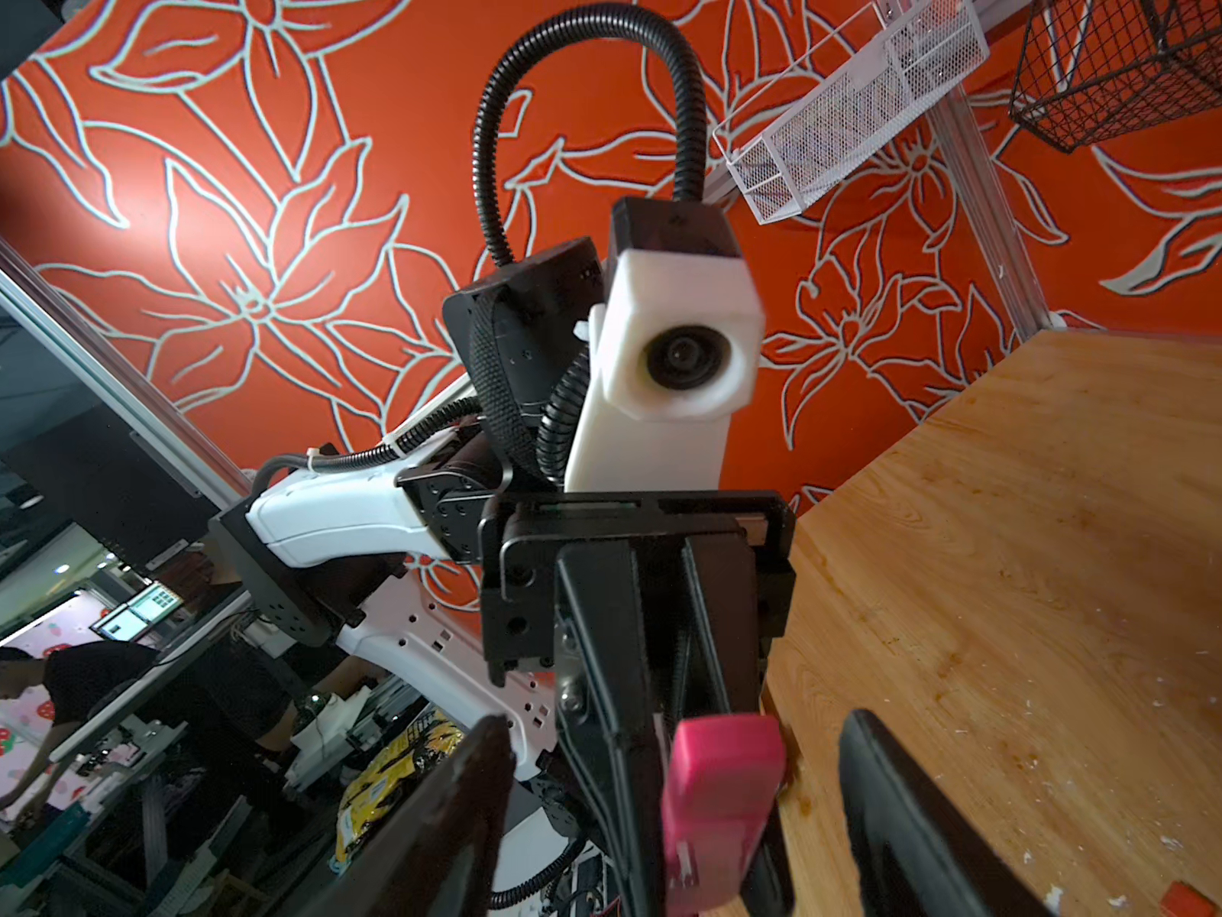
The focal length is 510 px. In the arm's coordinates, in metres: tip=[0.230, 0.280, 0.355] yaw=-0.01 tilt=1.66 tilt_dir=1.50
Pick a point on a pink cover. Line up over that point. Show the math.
Pink cover: at (726, 766)
Going straight down, the gripper lands at: (745, 817)
Error right in the image ≈ 0.008 m, after correcting for the viewing angle (in raw pixels, the point is left of the landing spot)
Error up in the image ≈ -0.008 m, after correcting for the viewing angle (in raw pixels, the point is above the landing spot)
Image right, in the arm's axes = (cos(yaw), sin(yaw)) = (cos(-0.01), sin(-0.01)) = (1.000, -0.010)
Image up, in the arm's axes = (-sin(yaw), cos(yaw)) = (0.010, 1.000)
Move = error right × image right + error up × image up = 0.008 × (1.000, -0.010) + (-0.008) × (0.010, 1.000) = (0.008, -0.008) m
Goal = tip + move = (0.230, 0.280) + (0.008, -0.008) = (0.238, 0.272) m
Distance to move = √(0.008² + (-0.008)²) = 0.011 m
Lined up already (within 0.02 m)? 0.011 < 0.02, so yes
